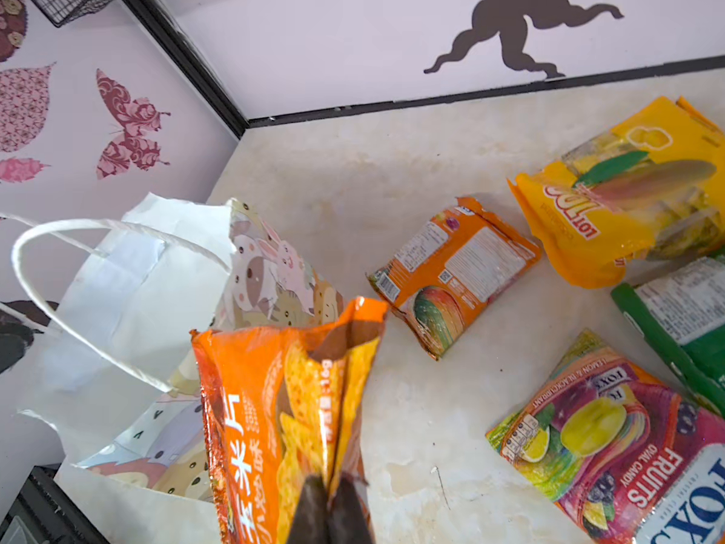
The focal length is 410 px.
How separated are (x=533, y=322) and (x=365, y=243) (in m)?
0.237

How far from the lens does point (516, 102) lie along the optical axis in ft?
1.884

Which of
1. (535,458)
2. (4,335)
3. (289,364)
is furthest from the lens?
(535,458)

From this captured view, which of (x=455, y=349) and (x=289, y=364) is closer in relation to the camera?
(x=289, y=364)

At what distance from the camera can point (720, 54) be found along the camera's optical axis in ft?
1.644

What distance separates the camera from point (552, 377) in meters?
0.378

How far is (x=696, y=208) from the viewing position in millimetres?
347

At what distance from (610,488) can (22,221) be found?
31.39 inches

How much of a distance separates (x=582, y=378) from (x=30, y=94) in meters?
0.818

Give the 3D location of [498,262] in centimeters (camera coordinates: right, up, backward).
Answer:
(14.0, 1.0, -44.2)

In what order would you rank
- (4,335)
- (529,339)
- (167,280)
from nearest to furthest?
(4,335) → (167,280) → (529,339)

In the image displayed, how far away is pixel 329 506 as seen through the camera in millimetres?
81

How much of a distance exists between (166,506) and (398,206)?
480 mm

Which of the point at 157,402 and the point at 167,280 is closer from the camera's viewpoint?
the point at 157,402

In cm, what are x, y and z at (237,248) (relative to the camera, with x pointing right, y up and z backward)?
(-8.5, 1.5, -26.7)

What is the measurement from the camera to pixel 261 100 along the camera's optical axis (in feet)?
2.754

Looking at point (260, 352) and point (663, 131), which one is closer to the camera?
point (260, 352)

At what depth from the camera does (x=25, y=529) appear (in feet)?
1.912

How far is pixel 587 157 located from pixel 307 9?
1.537 feet

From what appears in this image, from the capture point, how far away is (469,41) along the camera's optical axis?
1.946 ft

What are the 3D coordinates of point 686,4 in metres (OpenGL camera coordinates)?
(0.354, 0.276, -0.478)

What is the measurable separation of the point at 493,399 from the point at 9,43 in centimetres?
80.0

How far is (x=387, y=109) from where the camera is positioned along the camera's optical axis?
0.703m
